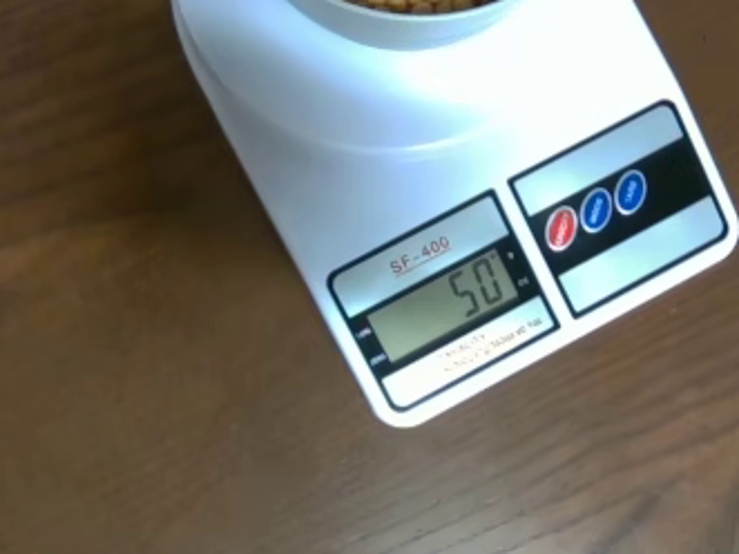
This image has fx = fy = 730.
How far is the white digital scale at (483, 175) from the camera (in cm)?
26.2
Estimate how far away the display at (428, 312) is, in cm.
26.0
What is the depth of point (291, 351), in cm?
27.2
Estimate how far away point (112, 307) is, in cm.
26.9
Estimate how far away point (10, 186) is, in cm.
26.9
